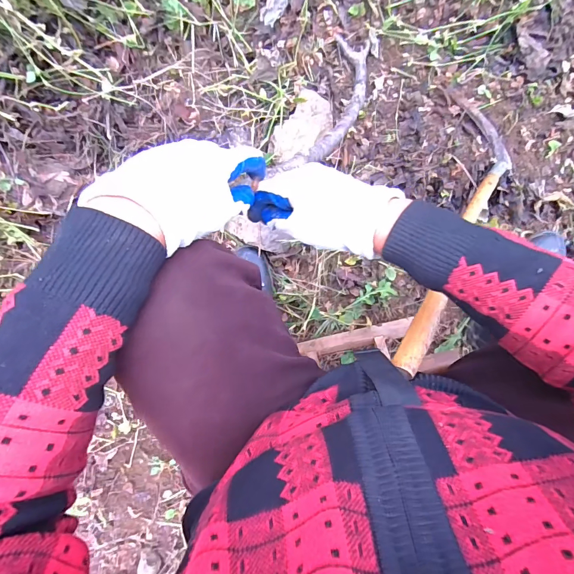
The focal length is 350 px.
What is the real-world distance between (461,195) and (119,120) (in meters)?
0.674

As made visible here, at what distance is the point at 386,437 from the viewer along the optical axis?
0.732ft

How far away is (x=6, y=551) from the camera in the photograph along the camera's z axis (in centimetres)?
17.8

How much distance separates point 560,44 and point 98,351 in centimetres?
103.1

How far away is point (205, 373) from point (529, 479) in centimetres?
21.9

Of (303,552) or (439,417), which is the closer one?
(303,552)

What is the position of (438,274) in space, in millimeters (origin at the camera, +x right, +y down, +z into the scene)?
(124, -10, 289)

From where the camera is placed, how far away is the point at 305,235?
1.129ft

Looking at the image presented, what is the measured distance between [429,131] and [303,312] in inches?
16.99

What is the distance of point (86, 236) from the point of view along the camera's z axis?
0.222 m

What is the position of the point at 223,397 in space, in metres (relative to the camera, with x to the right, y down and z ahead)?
(-0.054, 0.095, 0.302)

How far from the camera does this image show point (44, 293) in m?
0.209

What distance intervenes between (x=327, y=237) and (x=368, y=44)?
583 millimetres

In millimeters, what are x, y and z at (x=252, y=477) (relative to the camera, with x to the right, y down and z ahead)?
(-23, 127, 234)

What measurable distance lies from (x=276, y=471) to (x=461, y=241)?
219 millimetres

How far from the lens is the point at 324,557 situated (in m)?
0.167

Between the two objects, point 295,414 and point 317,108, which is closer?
point 295,414

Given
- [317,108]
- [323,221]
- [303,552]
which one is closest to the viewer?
[303,552]

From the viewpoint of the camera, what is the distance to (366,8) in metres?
0.735

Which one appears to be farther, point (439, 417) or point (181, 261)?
point (181, 261)

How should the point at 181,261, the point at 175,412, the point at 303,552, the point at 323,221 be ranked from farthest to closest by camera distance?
the point at 323,221
the point at 175,412
the point at 181,261
the point at 303,552

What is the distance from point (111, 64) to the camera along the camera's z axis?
674mm

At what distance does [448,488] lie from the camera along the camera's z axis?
19.8 cm
